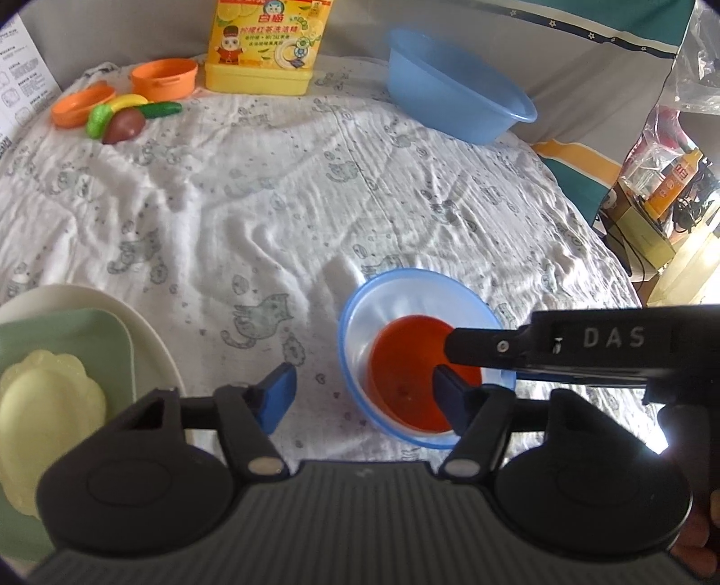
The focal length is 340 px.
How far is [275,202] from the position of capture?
10.30 inches

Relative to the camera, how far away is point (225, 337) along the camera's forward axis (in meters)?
0.18

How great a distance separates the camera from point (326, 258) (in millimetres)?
241

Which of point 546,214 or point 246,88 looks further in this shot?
point 546,214

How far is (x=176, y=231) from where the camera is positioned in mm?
211

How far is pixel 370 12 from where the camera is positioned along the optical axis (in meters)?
0.45

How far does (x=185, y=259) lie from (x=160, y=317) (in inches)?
1.85

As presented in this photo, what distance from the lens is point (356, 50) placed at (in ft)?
1.58

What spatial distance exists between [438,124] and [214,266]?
381mm

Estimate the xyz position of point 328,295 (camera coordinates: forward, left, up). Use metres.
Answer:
(0.222, 0.023, -0.005)

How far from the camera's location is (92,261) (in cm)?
17.7

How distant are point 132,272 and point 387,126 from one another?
14.13 inches

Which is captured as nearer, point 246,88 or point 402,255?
point 402,255

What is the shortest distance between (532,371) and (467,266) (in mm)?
177

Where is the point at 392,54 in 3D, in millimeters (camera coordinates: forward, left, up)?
(405, -44, 345)

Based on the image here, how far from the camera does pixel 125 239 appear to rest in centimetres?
19.7

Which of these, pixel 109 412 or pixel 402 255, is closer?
pixel 109 412

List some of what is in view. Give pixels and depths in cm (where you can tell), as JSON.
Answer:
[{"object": "pale yellow plate", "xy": [45, 405]}, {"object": "yellow detergent jug", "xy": [266, 40], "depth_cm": 31.8}, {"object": "white plate", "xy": [145, 328], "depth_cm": 14.7}, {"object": "blue basin", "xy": [455, 94], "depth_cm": 37.2}, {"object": "green plate", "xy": [107, 333], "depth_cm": 14.1}, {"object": "orange bowl", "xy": [405, 360], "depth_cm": 16.1}]
